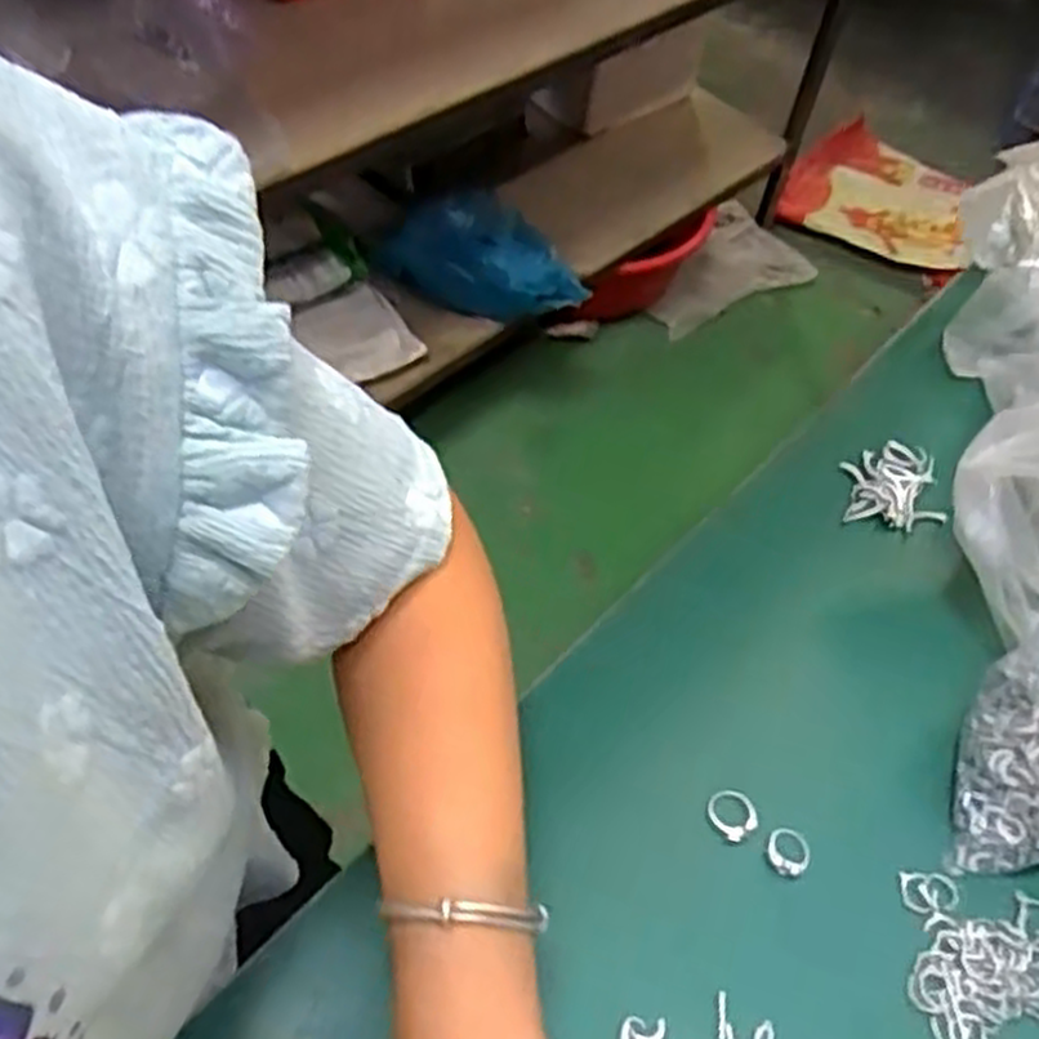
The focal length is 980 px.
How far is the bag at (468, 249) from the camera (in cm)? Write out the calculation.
Opposite edges: (421, 203), (576, 306)
Actual span ≈ 26.6 cm
Apparent span = √((576 - 421)² + (306 - 203)²) = 186 px
Depth = focal length · actual span / apparent span = 980 · 26.6 / 186 = 140.2 cm
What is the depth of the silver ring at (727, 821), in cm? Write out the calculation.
Opposite edges: (732, 789), (732, 844)
Actual span ≈ 2.5 cm
Apparent span = 844 - 789 = 55 px
Depth = focal length · actual span / apparent span = 980 · 2.5 / 55 = 44.5 cm
